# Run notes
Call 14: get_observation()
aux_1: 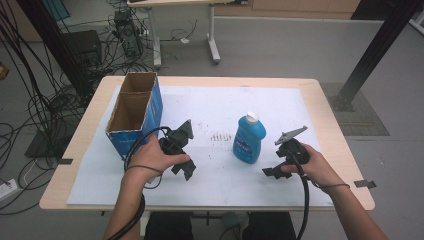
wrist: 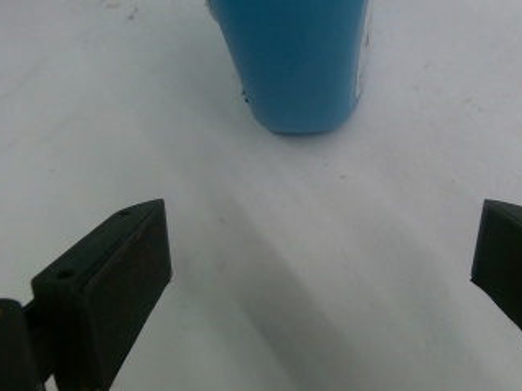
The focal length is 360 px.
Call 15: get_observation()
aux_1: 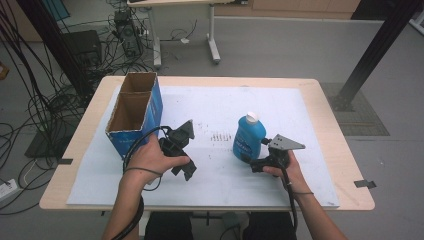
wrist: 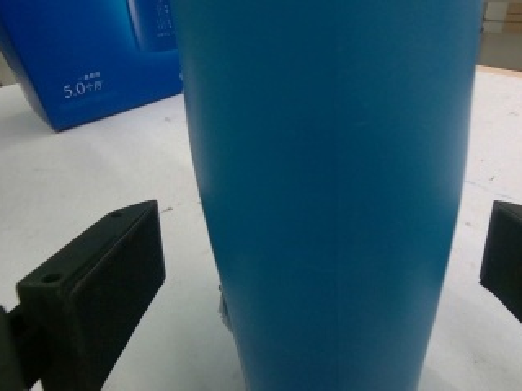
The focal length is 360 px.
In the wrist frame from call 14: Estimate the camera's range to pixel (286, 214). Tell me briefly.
The depth is 13.7 centimetres.
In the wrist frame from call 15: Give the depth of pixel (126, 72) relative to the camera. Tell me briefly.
Roughly 33.8 centimetres.
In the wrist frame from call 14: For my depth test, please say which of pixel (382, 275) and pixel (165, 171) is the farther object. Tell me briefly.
The farther one is pixel (165, 171).
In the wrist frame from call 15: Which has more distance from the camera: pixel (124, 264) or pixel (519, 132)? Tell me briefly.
Pixel (519, 132) is the farther one.
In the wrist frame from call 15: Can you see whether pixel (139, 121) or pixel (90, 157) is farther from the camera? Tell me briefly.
My answer is pixel (139, 121).
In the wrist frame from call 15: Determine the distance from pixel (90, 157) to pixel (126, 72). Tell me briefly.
~10.4 centimetres
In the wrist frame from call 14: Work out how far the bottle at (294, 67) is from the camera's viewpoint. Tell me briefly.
It's 10.6 centimetres away.
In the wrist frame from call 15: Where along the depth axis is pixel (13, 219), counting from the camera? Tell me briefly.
Around 22.0 centimetres.
